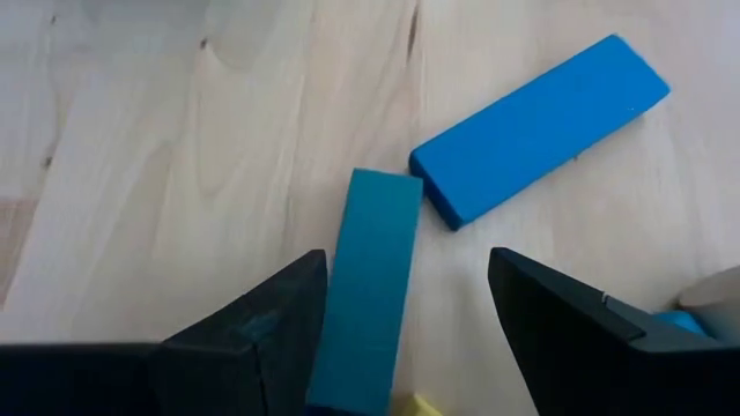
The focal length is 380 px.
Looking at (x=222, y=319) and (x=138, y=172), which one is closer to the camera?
(x=222, y=319)

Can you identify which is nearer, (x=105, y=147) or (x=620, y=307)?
(x=620, y=307)

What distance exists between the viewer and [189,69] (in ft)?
0.51

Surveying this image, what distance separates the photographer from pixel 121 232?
0.14 meters

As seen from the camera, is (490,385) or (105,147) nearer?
(490,385)

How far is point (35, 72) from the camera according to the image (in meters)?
0.16

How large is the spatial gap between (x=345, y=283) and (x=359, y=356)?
0.070ft

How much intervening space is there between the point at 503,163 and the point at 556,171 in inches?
1.06

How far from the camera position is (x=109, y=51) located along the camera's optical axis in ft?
0.52

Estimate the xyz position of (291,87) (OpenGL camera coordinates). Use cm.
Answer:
(-3.1, 4.9, -15.1)

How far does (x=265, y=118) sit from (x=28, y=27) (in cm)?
11.8

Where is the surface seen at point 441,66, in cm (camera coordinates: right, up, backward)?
(2.9, 5.8, -15.3)

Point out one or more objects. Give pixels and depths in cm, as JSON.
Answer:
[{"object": "teal bar", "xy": [369, 294], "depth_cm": 11.5}]

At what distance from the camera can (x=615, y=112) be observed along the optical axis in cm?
13.0

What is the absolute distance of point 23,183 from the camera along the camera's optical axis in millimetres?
141

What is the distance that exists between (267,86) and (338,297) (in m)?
0.09

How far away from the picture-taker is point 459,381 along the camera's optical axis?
0.12m

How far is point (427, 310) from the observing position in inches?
4.92
